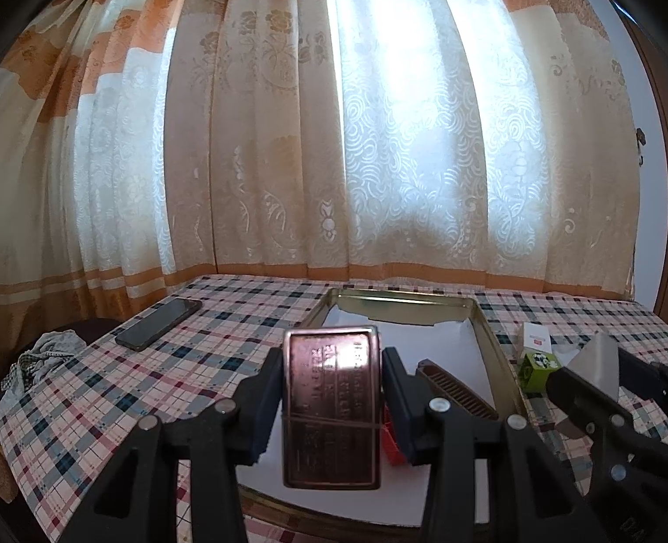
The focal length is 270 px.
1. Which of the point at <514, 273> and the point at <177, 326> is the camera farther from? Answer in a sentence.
The farther one is the point at <514, 273>.
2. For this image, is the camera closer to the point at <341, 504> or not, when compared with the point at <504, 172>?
yes
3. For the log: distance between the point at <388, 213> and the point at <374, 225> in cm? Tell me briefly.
Approximately 4.0 cm.
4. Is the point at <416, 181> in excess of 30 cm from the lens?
yes
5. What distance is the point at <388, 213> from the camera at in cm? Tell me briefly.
About 49.8 cm from the camera.
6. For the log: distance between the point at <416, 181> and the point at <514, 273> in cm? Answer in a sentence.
It comes to 27.2 cm.
